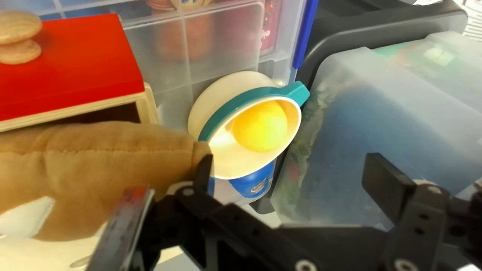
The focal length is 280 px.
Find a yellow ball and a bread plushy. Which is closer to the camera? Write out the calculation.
Yellow ball: pixel (259, 126), depth ≈ 31.9 cm
Bread plushy: pixel (94, 162), depth ≈ 13.0 cm
Comparison: 13.0 < 31.9
Closer: bread plushy
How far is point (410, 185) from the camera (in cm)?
11.8
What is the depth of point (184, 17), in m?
0.24
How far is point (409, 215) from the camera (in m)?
0.09
